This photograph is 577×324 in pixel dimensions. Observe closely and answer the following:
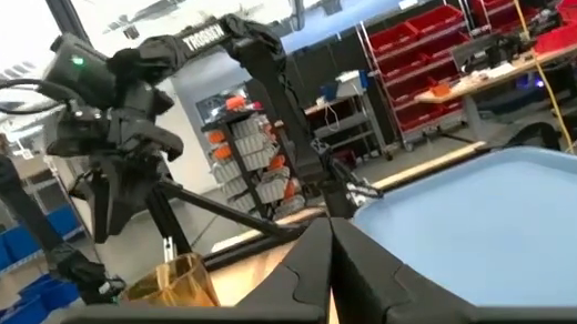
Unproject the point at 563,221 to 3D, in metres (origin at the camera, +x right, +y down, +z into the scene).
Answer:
(0.340, 0.074, 0.437)

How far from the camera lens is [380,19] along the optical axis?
4.257m

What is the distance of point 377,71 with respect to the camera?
163.90 inches

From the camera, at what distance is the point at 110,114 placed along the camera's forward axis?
0.419m

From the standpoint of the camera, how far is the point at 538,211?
479 millimetres

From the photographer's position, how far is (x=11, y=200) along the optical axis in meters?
0.712

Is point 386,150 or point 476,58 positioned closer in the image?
point 476,58

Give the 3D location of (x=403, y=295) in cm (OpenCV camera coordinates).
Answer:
(1.9, 2.3, 6.0)

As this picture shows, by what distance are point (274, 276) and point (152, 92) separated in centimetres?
45.4

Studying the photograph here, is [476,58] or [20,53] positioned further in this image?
[20,53]

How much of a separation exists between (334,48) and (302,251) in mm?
4545

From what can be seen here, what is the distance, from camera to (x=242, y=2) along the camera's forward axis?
4678 mm

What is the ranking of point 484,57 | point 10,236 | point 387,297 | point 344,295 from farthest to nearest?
point 10,236, point 484,57, point 344,295, point 387,297

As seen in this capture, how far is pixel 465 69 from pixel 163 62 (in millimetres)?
2616

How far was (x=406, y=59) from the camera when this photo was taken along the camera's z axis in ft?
13.461

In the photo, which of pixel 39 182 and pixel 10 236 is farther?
pixel 39 182

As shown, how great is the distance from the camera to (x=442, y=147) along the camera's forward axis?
390.3cm

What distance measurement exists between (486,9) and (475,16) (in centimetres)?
12.2

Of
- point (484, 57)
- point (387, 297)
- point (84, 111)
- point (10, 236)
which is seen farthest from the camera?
point (10, 236)

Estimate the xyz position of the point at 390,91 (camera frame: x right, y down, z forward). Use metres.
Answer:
(1.180, -0.817, 4.186)

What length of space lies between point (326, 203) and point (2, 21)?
459.7cm

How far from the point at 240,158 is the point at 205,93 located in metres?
2.461

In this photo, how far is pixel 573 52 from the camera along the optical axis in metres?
2.191
